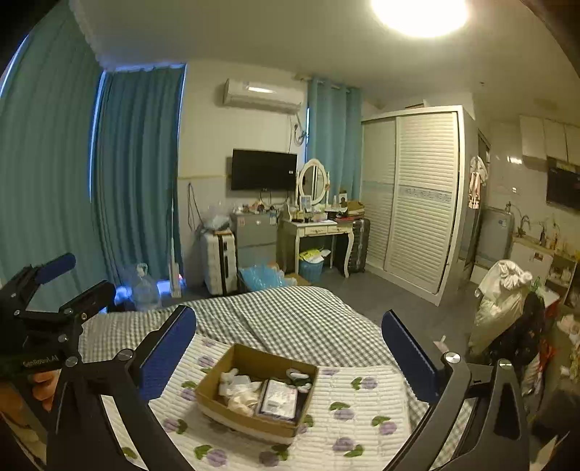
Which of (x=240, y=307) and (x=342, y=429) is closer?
(x=342, y=429)

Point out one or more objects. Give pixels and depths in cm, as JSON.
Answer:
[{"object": "dressing table", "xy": [319, 228], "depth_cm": 232.8}, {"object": "wall television", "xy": [264, 169], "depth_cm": 228.4}, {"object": "sliding wardrobe", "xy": [417, 203], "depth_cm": 211.9}]

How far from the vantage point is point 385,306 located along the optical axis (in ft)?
6.606

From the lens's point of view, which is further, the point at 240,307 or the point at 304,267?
the point at 304,267

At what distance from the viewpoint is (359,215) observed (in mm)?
2564

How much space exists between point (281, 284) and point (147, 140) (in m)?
1.907

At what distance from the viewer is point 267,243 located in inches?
86.10

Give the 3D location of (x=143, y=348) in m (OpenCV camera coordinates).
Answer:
(-0.060, 0.043, 0.069)

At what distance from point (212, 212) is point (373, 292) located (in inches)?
73.68

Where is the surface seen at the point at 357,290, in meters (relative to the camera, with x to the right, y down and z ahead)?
(0.749, 0.519, 2.364)

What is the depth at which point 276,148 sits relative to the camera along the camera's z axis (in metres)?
2.345

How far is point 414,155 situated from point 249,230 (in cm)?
193.0

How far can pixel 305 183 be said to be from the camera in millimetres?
2549

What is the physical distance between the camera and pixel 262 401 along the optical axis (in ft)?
1.255

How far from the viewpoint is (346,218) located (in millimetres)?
2470

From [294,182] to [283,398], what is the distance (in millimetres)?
2331

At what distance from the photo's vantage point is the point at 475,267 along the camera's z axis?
92.99 inches

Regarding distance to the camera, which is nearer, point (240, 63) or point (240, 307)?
point (240, 307)
